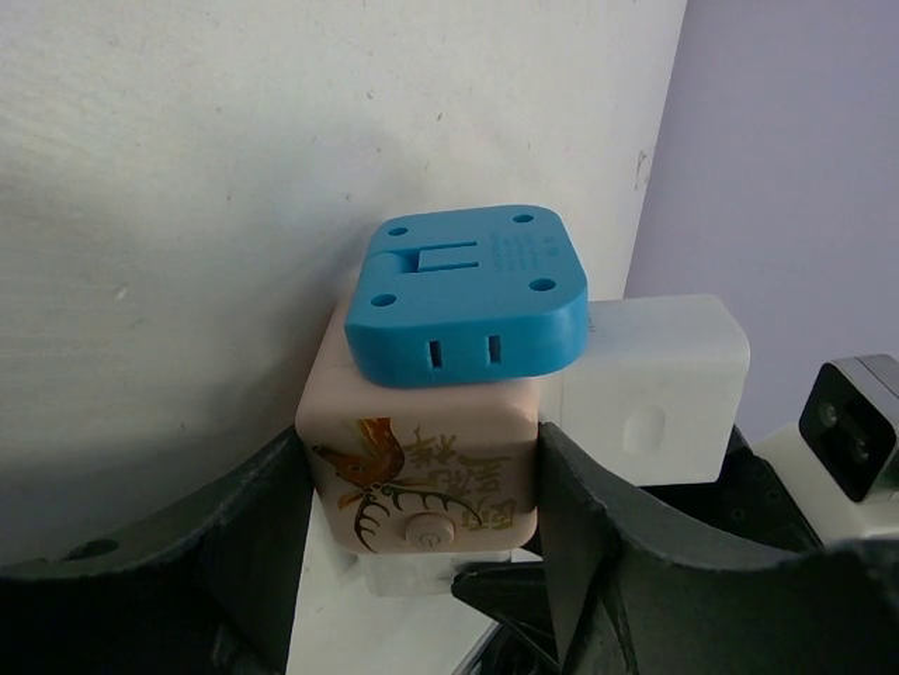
Input: Is the blue adapter too wide for a 30 millimetres grip? (Y/N)
Output: Y
Input: If the beige socket cube at (423, 470) stays put, which way does the white block at (648, 401) go to reach it, right or left?
Output: left
Input: Direction check: does moving the white block at (648, 401) to the blue adapter mean going left or right in the image?
Output: left
Input: Direction in the image for moving the blue adapter to the beige socket cube at (423, 470)? Answer up or down.
Output: down
Input: Which way, up or down in the image, would the blue adapter have to slide to end up at the white block at (648, 401)?
Output: down
